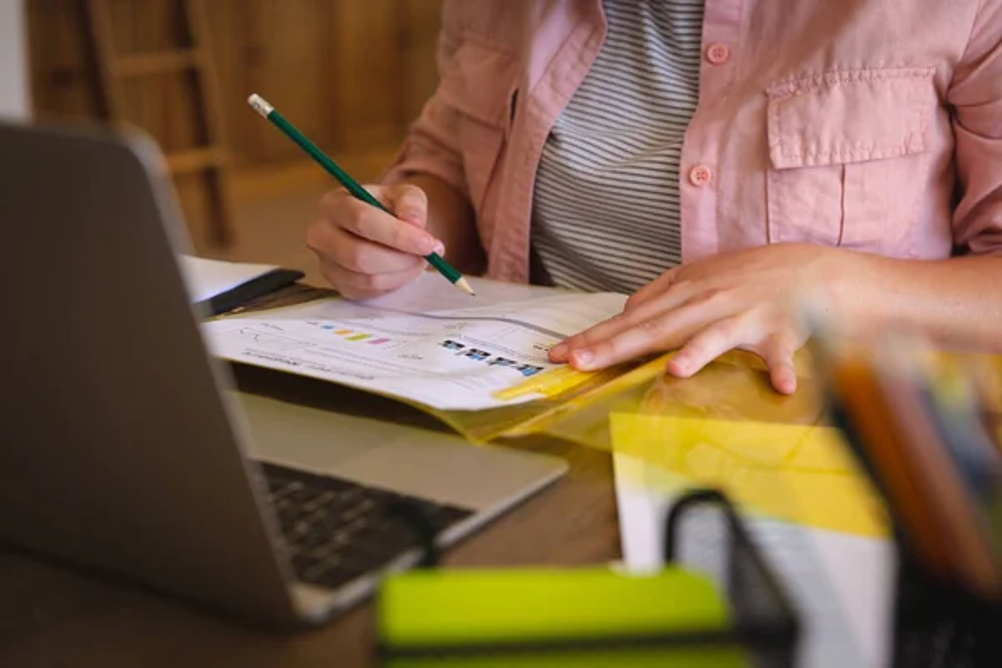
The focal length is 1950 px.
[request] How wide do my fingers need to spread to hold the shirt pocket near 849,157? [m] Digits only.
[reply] 0.12
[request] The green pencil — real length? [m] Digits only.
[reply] 0.19
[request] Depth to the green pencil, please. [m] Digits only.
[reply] 1.26
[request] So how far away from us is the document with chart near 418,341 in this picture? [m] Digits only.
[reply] 1.16
